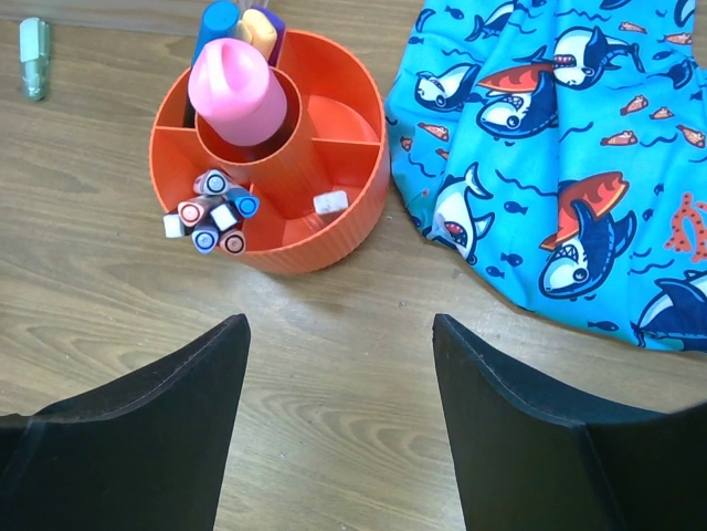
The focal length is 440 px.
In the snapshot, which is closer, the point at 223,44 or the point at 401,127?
the point at 223,44

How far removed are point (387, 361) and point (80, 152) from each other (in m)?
0.336

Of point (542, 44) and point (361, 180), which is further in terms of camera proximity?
point (542, 44)

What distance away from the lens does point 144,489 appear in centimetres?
7.6

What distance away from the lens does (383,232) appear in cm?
33.9

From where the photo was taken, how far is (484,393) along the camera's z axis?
91mm

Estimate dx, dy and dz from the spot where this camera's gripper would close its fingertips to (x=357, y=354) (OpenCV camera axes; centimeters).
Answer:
(0.7, 4.5, 17.4)

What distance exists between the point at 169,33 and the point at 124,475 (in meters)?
0.445

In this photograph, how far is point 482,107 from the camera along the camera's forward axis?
0.310 meters

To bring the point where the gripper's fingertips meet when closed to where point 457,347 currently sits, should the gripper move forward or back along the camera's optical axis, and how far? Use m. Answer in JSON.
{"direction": "back", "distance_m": 0.036}

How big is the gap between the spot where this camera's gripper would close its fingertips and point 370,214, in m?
0.144

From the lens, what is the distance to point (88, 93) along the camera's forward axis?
40.7cm

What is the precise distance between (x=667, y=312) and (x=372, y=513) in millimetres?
233

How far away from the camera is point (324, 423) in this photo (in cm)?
31.6

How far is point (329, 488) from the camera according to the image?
30.6 cm

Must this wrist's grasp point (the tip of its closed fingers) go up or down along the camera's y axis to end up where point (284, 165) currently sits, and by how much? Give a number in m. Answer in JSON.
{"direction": "up", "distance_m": 0.077}

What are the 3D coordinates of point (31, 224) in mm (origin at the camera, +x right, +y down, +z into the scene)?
(-292, -39, 385)

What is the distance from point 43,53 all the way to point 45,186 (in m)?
0.135

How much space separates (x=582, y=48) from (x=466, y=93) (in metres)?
0.085

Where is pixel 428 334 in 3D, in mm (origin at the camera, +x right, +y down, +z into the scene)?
(52, 49, 319)

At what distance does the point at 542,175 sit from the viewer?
301mm

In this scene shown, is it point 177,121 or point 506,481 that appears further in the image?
point 177,121

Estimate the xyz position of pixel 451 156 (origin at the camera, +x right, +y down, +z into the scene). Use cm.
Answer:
(6.7, -7.8, 30.5)

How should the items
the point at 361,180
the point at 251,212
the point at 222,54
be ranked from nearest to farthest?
the point at 222,54 → the point at 251,212 → the point at 361,180

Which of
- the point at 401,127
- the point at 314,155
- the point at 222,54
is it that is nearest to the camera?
the point at 222,54

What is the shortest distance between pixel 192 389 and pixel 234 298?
0.254 m

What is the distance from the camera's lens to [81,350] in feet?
1.161
